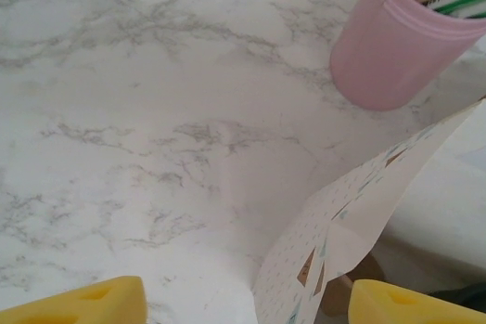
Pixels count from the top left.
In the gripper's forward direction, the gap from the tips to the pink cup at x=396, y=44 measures 0.236 m.
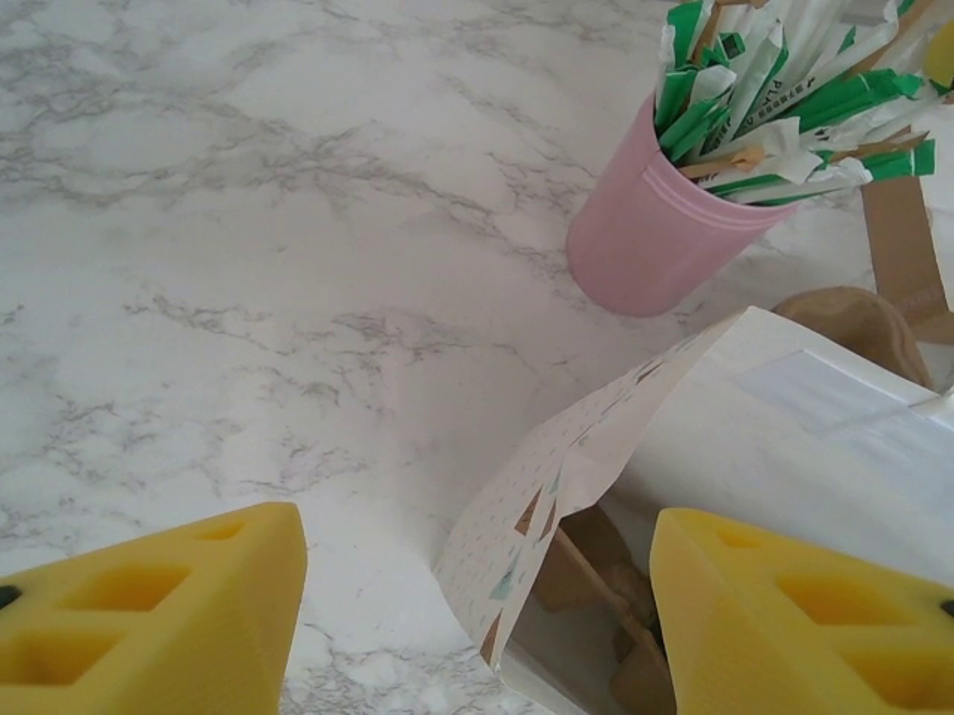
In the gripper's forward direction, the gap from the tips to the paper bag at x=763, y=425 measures 0.113 m.
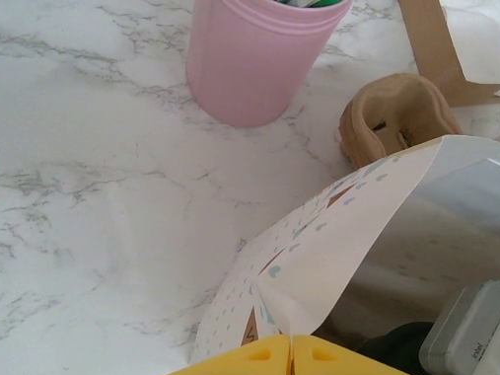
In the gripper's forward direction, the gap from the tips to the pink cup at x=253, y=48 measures 0.220 m.
